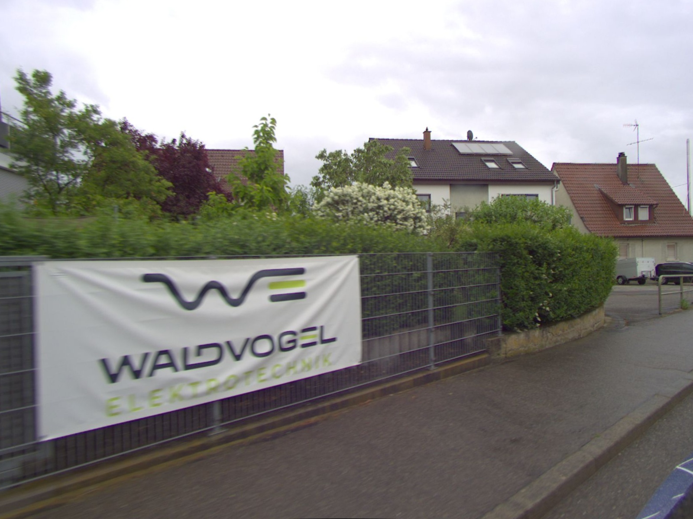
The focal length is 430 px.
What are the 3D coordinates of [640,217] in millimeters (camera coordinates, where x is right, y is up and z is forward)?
(22447, 3083, 32869)

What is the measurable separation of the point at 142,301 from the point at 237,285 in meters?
0.68

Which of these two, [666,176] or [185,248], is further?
[666,176]

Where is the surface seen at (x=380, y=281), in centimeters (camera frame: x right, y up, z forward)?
(39, -25, 490)

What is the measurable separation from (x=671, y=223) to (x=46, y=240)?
4033 centimetres

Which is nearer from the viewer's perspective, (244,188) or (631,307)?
(244,188)

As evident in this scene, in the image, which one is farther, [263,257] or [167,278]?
[263,257]

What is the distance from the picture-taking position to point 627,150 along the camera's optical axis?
35392 mm

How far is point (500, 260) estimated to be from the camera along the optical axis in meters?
5.76

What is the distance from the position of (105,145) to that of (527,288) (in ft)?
29.7

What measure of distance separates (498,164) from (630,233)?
34.8 ft

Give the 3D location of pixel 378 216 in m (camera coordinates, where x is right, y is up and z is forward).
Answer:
(0.47, 0.61, 6.41)

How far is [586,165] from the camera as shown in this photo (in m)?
35.7

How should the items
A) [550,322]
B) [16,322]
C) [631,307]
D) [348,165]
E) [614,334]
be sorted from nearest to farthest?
[16,322] < [550,322] < [614,334] < [631,307] < [348,165]

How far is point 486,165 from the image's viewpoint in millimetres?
31760

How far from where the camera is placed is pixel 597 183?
34.5 m

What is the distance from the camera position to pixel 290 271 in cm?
354

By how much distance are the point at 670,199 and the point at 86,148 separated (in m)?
40.3

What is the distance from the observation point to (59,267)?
8.32ft

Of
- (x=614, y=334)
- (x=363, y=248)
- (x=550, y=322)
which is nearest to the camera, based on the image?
(x=363, y=248)

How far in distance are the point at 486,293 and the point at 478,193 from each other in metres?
26.4

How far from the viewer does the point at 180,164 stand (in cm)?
1436

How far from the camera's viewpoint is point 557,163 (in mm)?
35608
